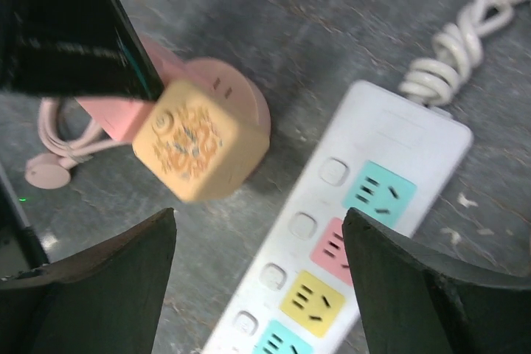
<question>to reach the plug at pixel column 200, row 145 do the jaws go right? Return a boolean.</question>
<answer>false</answer>
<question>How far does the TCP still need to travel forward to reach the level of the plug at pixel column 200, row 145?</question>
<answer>~4.3 cm</answer>
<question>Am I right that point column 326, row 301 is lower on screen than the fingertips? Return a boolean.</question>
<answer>true</answer>
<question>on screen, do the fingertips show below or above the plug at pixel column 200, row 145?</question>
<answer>below</answer>
